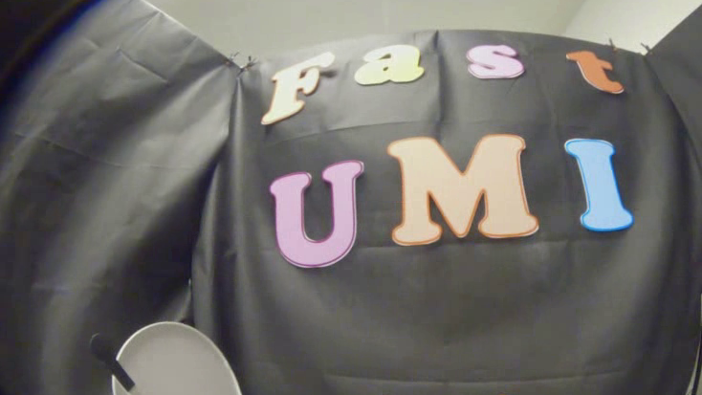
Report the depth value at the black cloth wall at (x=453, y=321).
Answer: 567mm
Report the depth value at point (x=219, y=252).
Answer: 841mm
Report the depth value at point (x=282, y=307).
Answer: 715mm
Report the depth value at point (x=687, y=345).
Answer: 321mm
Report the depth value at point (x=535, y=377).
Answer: 447mm
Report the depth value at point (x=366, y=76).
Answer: 940mm
